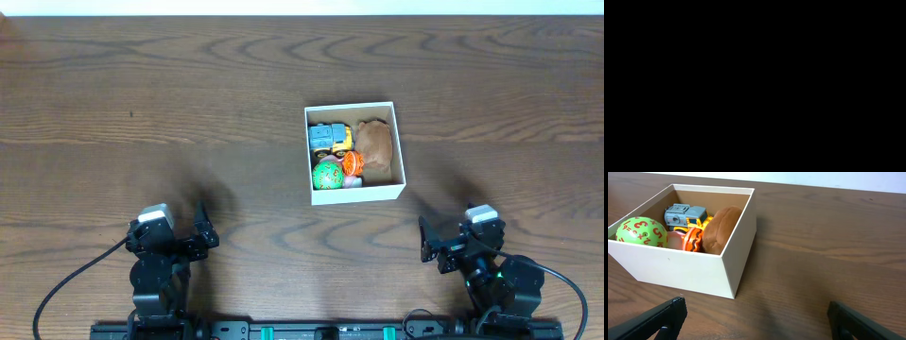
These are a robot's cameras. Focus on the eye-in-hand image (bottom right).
vertical gripper jog to the ball near x=642, y=231 in wrist frame:
0.012 meters up
sideways alignment to the ball near x=642, y=231:
0.164 meters left
the container near x=692, y=271 side relative to gripper (left/right):
Left
the container near x=692, y=271 depth estimate:
0.207 meters
end effector approach distance the ball near x=642, y=231:
0.137 meters
